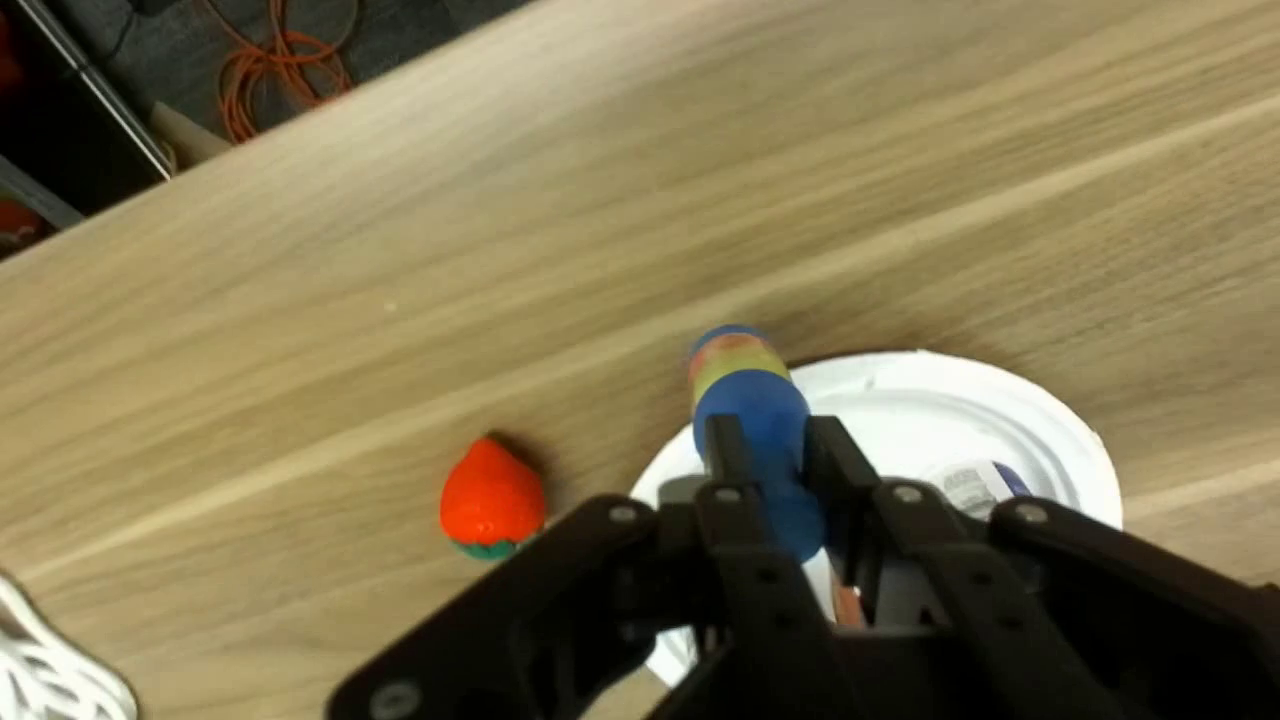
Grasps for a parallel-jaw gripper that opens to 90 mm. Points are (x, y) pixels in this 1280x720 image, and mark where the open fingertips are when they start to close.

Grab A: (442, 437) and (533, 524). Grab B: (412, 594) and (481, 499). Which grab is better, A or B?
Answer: A

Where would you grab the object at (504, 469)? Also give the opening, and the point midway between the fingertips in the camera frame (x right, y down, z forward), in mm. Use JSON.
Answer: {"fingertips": [[433, 513], [571, 463]], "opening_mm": 67, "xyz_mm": [-61, 53, 312]}

